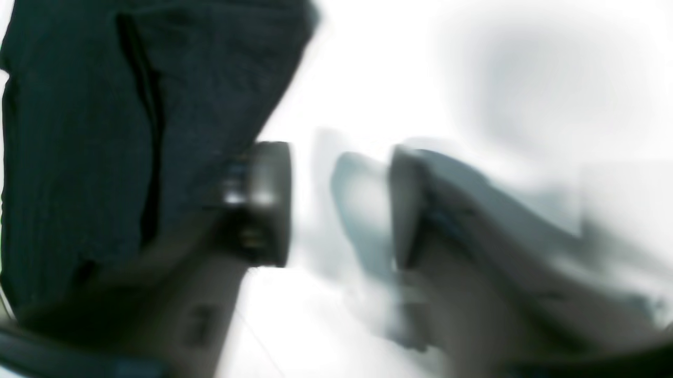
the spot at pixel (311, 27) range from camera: 0.141 meters.
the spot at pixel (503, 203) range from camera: 0.112 meters.
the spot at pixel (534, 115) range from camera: 0.105 meters.
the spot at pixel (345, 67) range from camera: 0.136 meters.
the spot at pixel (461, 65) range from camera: 0.114 meters.
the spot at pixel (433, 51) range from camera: 0.118 meters.
